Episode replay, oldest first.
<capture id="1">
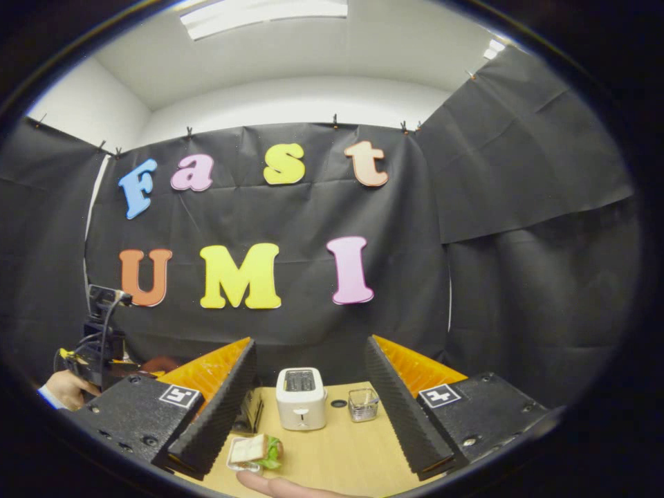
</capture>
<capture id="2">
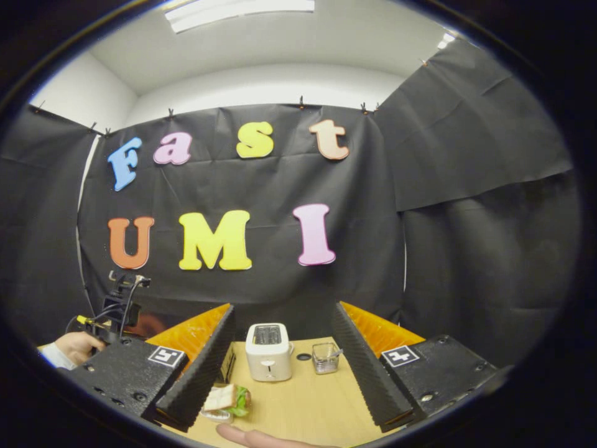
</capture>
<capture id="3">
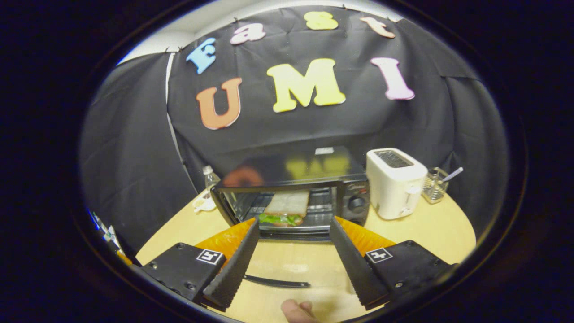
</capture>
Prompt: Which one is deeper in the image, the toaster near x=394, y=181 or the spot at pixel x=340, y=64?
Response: spot at pixel x=340, y=64

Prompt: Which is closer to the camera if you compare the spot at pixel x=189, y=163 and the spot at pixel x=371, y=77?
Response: spot at pixel x=371, y=77

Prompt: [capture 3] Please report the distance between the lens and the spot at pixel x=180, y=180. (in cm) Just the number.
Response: 70.2

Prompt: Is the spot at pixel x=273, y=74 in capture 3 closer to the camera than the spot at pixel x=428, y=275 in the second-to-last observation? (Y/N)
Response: Y

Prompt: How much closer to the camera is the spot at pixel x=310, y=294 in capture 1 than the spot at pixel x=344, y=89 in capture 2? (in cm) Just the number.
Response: 23.3

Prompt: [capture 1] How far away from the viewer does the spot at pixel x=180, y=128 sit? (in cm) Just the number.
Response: 95.2

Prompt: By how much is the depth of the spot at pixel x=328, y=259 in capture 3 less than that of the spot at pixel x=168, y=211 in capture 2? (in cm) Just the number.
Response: 59.7

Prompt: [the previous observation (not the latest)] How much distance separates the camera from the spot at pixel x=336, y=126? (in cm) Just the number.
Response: 101.1

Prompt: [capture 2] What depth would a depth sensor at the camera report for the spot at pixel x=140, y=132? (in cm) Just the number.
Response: 79.4

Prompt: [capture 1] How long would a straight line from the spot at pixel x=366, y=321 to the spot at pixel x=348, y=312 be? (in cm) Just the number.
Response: 9.2

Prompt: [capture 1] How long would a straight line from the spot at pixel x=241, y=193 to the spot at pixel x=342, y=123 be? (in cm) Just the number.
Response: 69.8

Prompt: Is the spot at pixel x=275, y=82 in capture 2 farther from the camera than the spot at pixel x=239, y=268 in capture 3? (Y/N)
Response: Y

